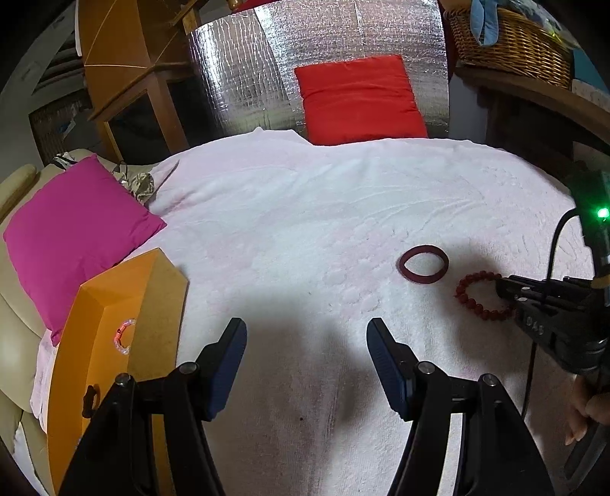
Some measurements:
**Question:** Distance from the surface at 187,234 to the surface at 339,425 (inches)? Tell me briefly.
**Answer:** Estimated: 14.7 inches.

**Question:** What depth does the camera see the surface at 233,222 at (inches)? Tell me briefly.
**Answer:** 14.3 inches, roughly.

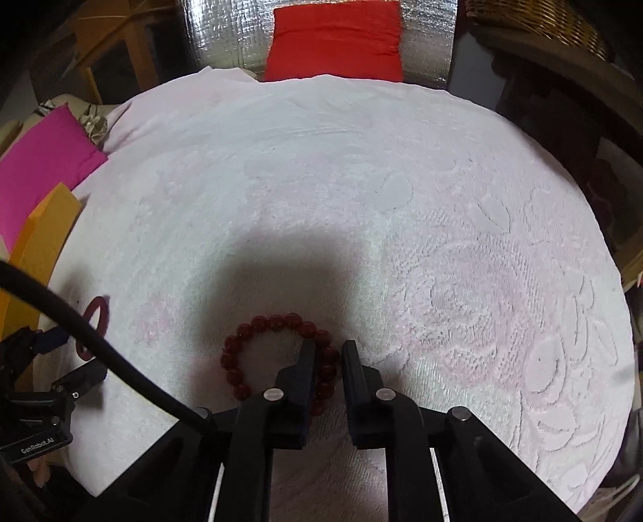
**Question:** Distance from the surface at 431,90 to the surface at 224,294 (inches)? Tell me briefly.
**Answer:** Estimated: 22.2 inches.

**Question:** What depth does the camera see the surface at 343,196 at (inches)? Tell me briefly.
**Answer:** 7.3 inches, roughly.

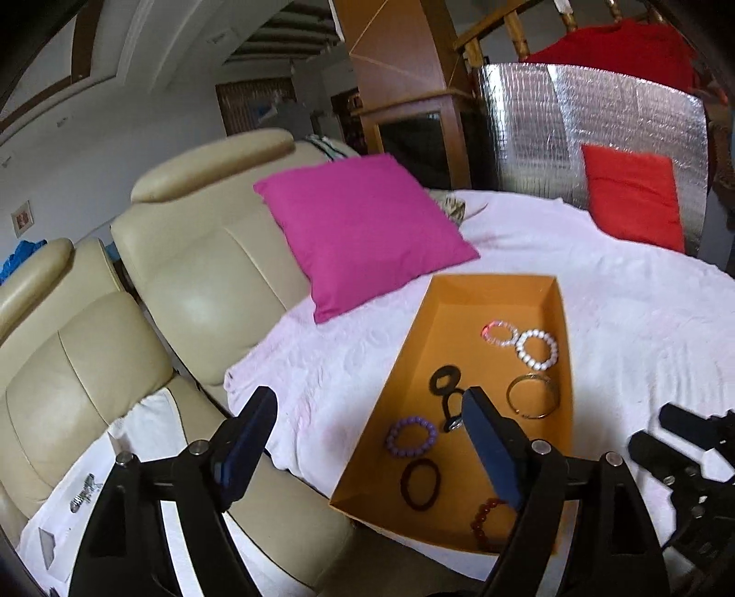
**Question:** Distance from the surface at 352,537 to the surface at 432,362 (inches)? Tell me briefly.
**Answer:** Estimated: 10.3 inches.

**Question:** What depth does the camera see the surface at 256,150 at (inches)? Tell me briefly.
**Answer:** 25.7 inches, roughly.

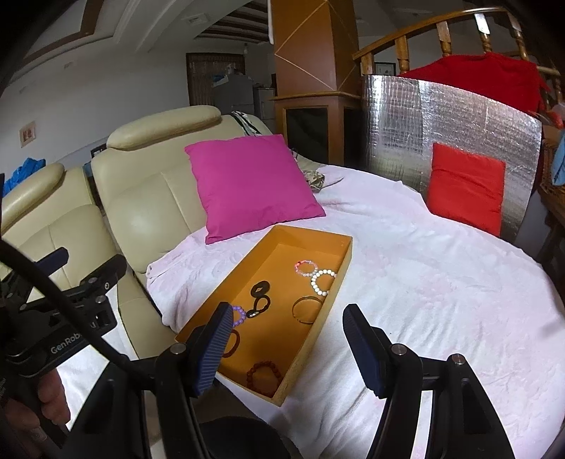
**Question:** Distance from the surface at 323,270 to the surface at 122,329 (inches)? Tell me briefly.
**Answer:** Estimated: 19.1 inches.

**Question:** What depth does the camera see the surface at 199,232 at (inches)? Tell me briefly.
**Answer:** 26.0 inches, roughly.

